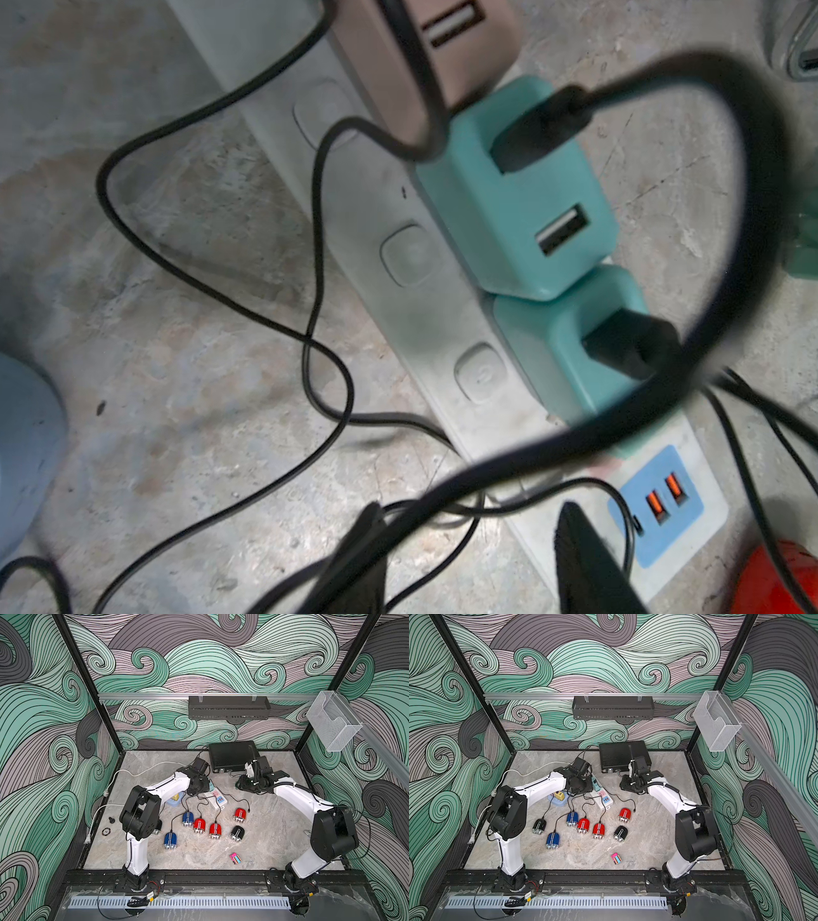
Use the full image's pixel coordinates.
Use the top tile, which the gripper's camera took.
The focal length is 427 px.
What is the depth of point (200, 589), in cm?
14.6
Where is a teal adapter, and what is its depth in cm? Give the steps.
Location: (518, 197)
Opposite edges: (466, 111), (575, 281)
Apparent size = sqrt((575 - 466)^2 + (281 - 111)^2) = 202 px
Physical size ≈ 4.0 cm
Distance = focal length * physical size / apparent size = 427 * 4.0 / 202 = 8.5 cm
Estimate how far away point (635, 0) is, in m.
0.175
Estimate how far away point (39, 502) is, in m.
0.124
